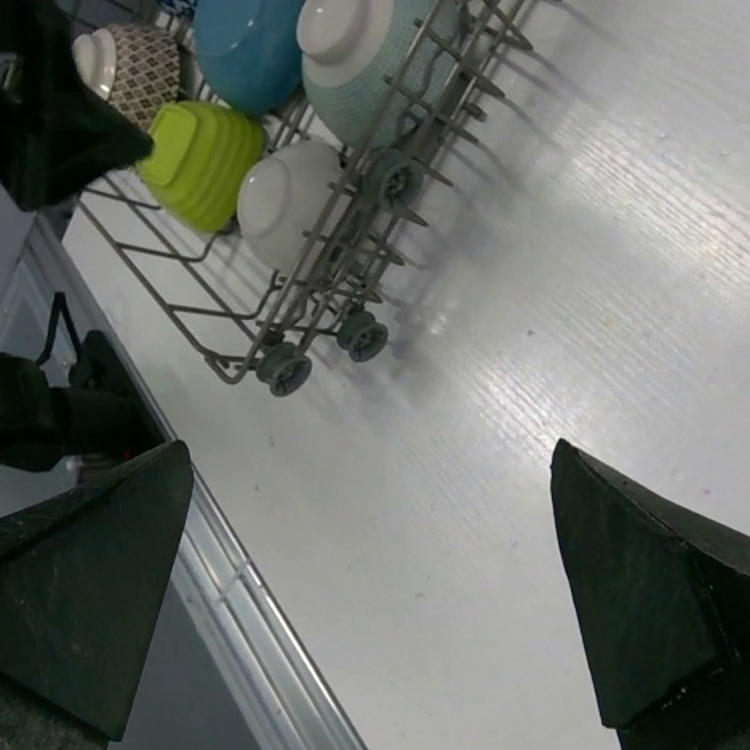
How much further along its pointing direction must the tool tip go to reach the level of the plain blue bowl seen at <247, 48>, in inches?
roughly 14.9 inches
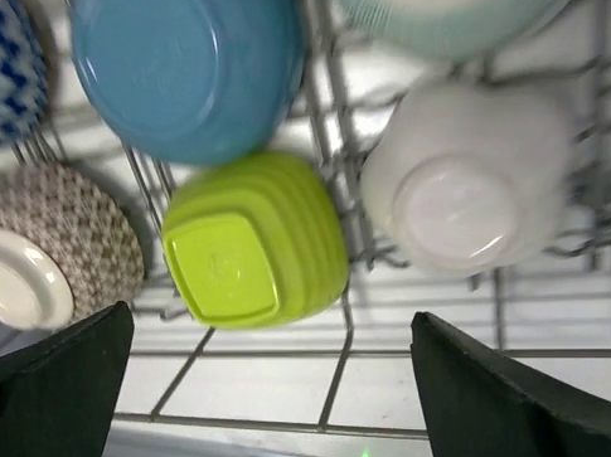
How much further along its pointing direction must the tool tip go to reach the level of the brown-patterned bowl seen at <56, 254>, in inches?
roughly 3.9 inches
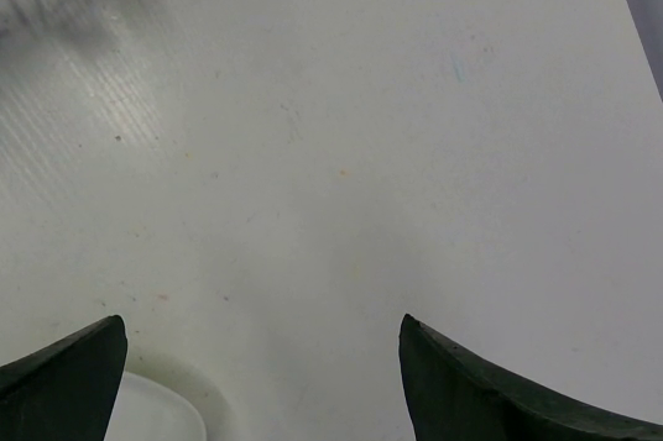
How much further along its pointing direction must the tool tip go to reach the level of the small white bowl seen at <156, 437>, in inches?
roughly 1.5 inches
